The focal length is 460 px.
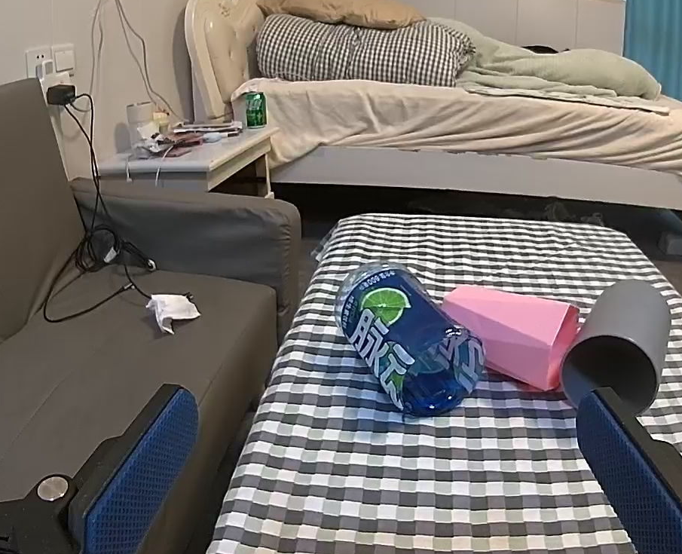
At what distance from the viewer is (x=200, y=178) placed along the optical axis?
109.1cm

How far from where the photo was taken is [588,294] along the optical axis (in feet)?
1.383

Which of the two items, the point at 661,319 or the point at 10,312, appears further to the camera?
the point at 10,312

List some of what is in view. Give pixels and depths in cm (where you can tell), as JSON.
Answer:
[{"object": "blue plastic bottle", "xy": [410, 345], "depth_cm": 27.3}, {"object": "grey cup", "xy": [621, 345]}, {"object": "pink cup", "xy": [512, 334], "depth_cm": 29.6}]

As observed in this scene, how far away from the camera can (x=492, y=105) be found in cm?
137.9

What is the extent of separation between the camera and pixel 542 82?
168.4cm

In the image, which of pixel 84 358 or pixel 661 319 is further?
pixel 84 358

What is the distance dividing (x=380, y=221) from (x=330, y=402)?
0.335 m

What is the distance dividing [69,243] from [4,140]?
271mm

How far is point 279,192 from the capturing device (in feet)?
5.565

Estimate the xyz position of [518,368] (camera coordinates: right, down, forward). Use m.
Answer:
(0.120, 0.064, 0.298)

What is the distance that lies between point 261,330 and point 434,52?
1210 mm

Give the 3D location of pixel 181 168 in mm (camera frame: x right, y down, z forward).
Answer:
(-400, -264, 1085)

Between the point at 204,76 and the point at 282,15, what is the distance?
0.501 metres

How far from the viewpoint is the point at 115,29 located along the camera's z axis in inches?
43.25

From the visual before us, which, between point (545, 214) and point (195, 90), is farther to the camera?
point (545, 214)

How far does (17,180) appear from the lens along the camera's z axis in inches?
29.57

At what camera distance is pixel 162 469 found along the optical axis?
9.1 centimetres
